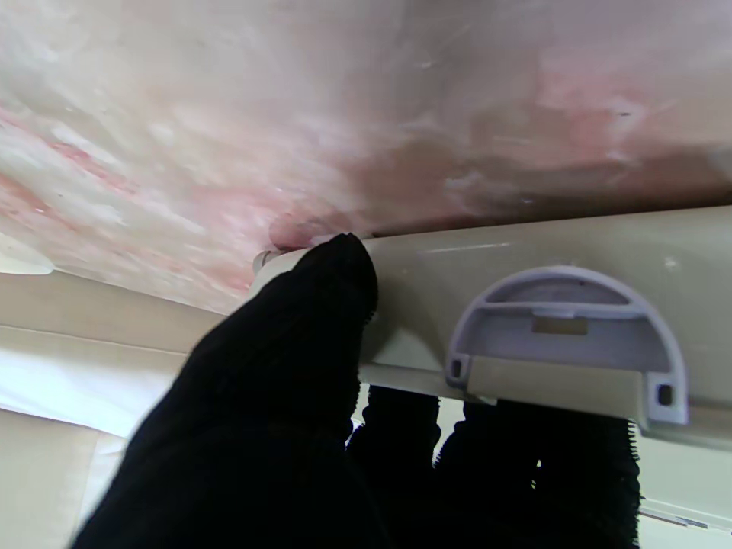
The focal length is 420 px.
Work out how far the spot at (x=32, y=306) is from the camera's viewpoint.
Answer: About 17.3 inches
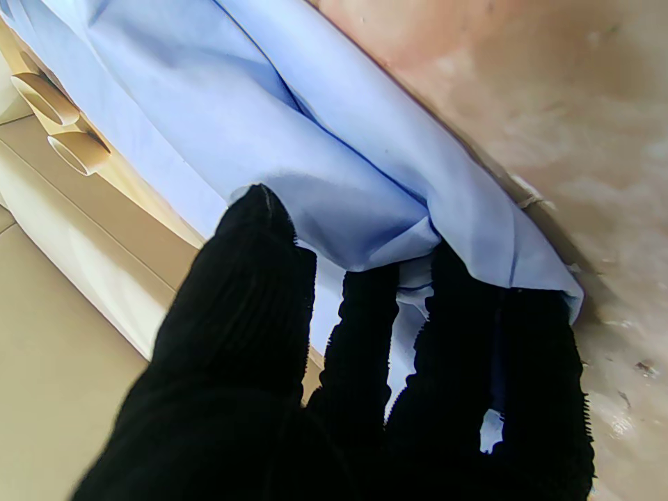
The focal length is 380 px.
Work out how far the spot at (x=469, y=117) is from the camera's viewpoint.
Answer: About 4.1 inches
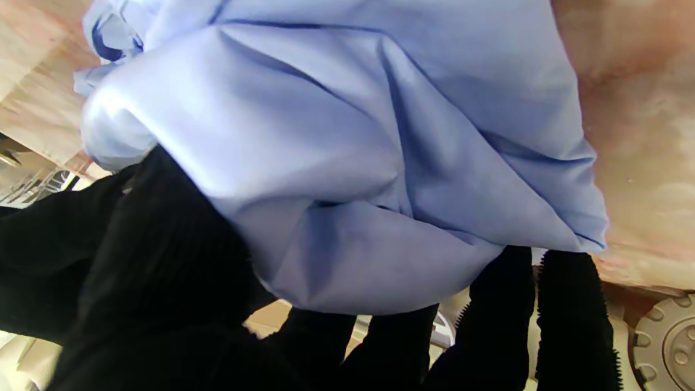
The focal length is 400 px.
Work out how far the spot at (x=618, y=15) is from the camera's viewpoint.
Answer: About 3.3 inches
